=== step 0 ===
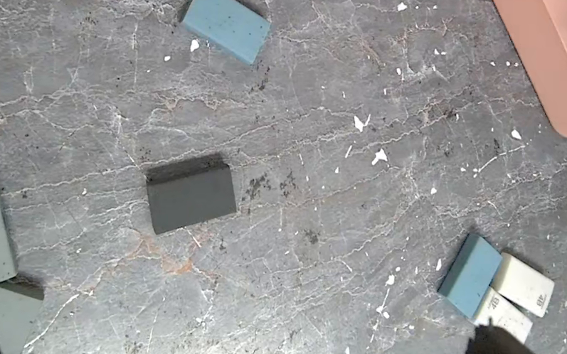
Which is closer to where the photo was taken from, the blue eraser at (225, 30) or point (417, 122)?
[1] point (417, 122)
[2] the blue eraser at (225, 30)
[2] the blue eraser at (225, 30)

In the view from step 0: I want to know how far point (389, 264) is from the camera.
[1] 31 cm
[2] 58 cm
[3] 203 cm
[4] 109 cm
[1] 31 cm

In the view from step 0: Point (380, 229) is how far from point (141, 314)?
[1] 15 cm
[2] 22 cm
[1] 15 cm

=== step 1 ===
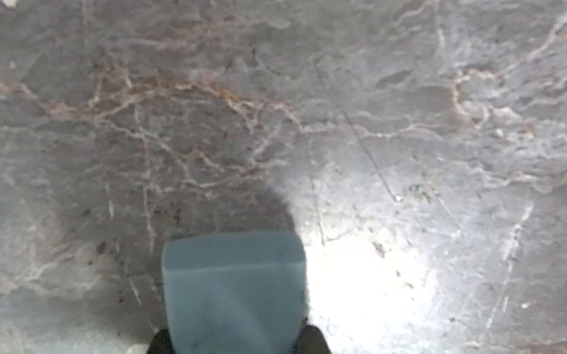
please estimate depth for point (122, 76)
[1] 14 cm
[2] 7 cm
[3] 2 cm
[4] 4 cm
[2] 7 cm

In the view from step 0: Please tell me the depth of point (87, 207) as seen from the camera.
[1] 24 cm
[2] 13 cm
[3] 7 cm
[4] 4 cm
[1] 24 cm

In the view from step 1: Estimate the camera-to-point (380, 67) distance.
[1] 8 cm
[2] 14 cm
[1] 8 cm

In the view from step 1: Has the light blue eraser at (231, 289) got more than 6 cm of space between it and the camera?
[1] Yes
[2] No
[1] Yes

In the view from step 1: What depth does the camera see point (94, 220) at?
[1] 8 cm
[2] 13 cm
[1] 8 cm

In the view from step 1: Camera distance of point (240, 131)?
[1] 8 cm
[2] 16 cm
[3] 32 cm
[1] 8 cm

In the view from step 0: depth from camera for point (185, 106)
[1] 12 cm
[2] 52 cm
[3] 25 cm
[3] 25 cm

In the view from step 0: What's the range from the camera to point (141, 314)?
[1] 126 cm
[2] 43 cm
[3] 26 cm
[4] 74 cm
[3] 26 cm

